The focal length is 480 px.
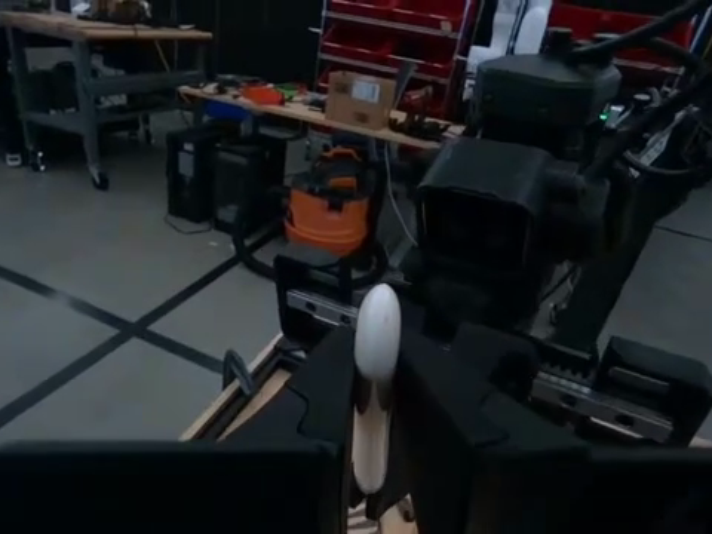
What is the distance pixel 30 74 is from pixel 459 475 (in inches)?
163.21

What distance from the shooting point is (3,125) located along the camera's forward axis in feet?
10.968

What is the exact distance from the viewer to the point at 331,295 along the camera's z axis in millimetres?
238

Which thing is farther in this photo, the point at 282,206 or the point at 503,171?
the point at 282,206

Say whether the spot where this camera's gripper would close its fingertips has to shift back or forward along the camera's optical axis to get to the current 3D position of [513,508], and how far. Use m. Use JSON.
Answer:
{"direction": "back", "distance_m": 0.058}

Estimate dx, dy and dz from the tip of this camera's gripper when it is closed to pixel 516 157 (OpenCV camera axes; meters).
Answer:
(0.057, -0.063, 0.080)

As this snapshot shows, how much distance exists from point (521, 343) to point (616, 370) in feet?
0.124

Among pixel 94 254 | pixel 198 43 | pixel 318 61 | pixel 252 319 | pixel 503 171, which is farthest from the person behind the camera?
pixel 318 61

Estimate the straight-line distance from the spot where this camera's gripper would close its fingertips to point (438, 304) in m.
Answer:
0.106

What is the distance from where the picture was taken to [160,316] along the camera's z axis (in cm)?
214.9

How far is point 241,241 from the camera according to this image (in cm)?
281.0

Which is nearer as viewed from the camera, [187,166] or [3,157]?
[187,166]

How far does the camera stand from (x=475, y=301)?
0.207m

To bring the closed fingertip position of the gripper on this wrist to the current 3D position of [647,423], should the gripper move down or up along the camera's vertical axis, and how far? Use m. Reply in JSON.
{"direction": "down", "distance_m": 0.036}

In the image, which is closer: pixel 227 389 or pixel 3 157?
pixel 227 389

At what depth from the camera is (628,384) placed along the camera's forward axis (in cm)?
18.0

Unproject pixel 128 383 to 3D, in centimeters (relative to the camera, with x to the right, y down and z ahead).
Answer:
(-86.1, 43.9, 176.3)

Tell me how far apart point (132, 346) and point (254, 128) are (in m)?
1.718

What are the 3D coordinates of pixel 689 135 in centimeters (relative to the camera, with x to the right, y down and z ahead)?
(28.3, -11.2, 41.9)

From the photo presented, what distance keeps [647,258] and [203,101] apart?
3366mm

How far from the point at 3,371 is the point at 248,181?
1573mm

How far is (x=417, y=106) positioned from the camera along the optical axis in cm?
275.8

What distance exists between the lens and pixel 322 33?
4.350 meters

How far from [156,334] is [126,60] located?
250.2 cm

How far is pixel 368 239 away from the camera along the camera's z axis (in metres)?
2.932

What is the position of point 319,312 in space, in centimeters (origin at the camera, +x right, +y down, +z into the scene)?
(-1.8, 2.2, 23.7)

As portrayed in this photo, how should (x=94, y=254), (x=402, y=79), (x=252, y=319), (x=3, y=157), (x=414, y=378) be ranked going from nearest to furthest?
1. (x=414, y=378)
2. (x=252, y=319)
3. (x=94, y=254)
4. (x=402, y=79)
5. (x=3, y=157)
